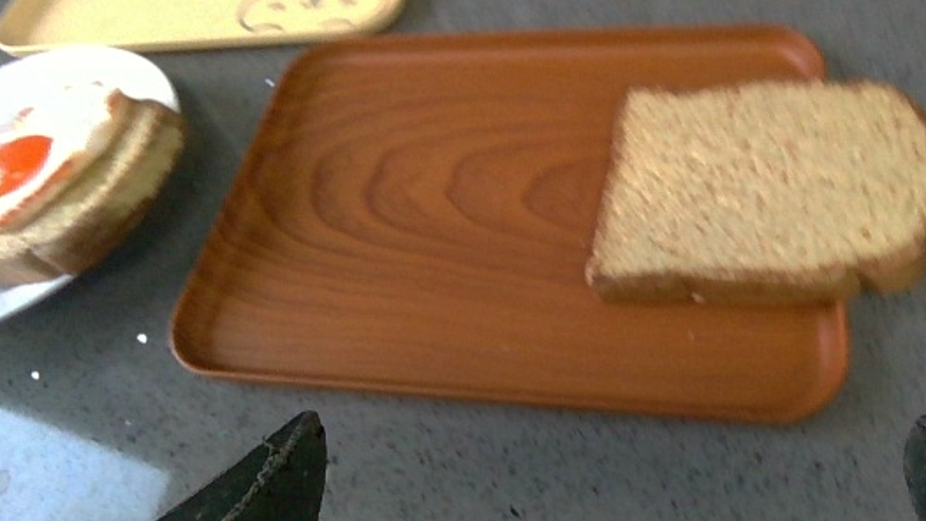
Relative to the end effector, the wooden tray located at x=404, y=233 falls on the left.
The fingertips would come level with the wooden tray located at x=404, y=233 after a forward move of 24 cm.
